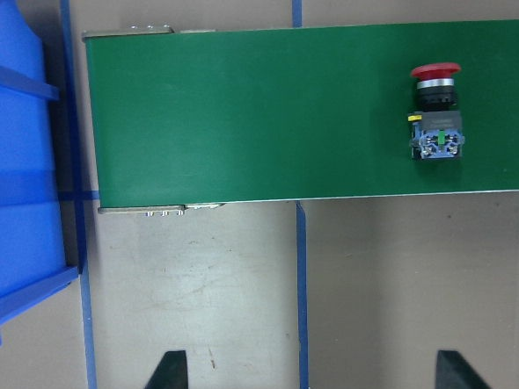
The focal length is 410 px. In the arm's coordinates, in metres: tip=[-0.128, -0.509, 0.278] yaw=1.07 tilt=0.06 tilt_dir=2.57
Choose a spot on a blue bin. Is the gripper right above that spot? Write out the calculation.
Blue bin: at (33, 270)
Spot straight below the gripper: (296, 249)
Error right in the image ~ -0.250 m
Error up in the image ~ -0.004 m
Image right, in the arm's axes = (cos(yaw), sin(yaw)) = (cos(1.07), sin(1.07)) = (0.480, 0.877)
Image up, in the arm's axes = (-sin(yaw), cos(yaw)) = (-0.877, 0.480)
Move = error right * image right + error up * image up = -0.250 * (0.480, 0.877) + (-0.004) * (-0.877, 0.480) = (-0.116, -0.221) m
Goal = tip + move = (-0.128, -0.509) + (-0.116, -0.221) = (-0.244, -0.730) m
Length of the move = sqrt((-0.116)**2 + (-0.221)**2) = 0.250 m
Lined up (within 0.02 m)? 0.250 >= 0.02, so no
